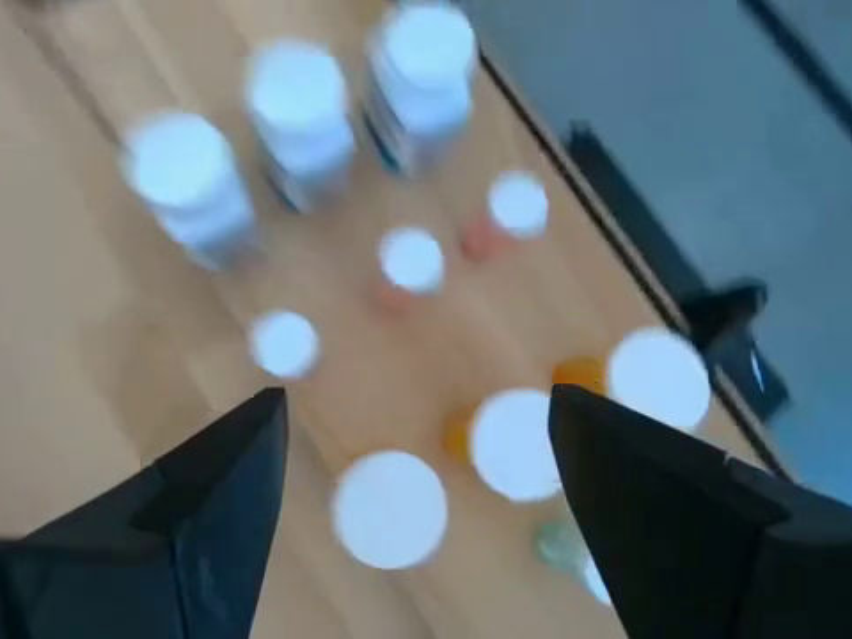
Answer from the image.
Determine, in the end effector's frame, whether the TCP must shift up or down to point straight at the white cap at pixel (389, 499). down
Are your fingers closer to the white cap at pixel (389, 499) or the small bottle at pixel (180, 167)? the white cap
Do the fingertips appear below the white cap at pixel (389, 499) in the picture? no
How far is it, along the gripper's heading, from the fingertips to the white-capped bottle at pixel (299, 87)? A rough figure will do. approximately 15 centimeters
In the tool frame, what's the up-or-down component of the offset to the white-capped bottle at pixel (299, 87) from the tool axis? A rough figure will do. up: 6 centimeters
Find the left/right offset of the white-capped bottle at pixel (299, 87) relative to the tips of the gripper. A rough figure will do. left: 4 centimeters
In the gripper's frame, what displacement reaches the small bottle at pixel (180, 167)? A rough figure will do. left: 8 centimeters / up: 3 centimeters / forward: 13 centimeters
